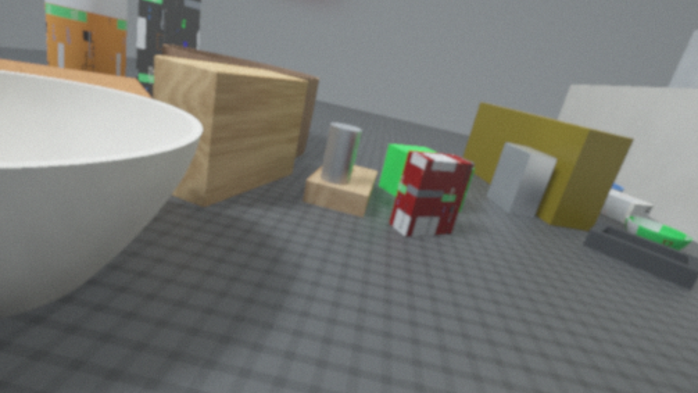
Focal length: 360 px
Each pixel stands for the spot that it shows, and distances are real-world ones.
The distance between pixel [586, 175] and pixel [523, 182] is 6 cm.
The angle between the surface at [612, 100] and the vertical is 0°.
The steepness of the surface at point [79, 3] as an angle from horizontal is 90°.
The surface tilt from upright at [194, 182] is 0°.
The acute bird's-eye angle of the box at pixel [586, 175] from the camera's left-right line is 83°.
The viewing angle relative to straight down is 71°.
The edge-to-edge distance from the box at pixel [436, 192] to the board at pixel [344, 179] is 2 cm.
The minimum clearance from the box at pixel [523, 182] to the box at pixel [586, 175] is 1 cm.
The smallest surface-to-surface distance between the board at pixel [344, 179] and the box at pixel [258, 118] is 3 cm.
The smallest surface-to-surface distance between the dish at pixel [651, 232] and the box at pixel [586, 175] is 4 cm.
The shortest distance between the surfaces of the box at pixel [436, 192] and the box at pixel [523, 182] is 12 cm.
